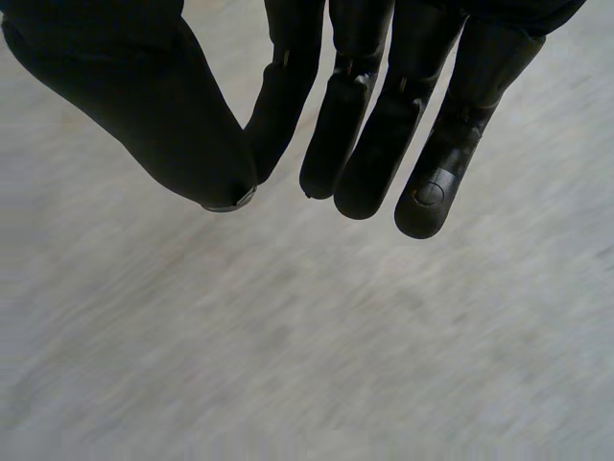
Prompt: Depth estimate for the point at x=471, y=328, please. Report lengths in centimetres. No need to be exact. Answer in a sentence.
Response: The z-distance from the camera to the point at x=471, y=328 is 54cm.

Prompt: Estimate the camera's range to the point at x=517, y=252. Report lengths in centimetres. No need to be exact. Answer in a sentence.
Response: Relative to the camera, the point at x=517, y=252 sits at a depth of 58cm.

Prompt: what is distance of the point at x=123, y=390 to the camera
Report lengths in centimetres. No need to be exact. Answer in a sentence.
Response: Looking through the camera, the point at x=123, y=390 is about 49cm away.

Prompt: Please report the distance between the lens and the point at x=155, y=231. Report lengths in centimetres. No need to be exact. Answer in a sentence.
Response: Measured from the camera, the point at x=155, y=231 is 55cm away.

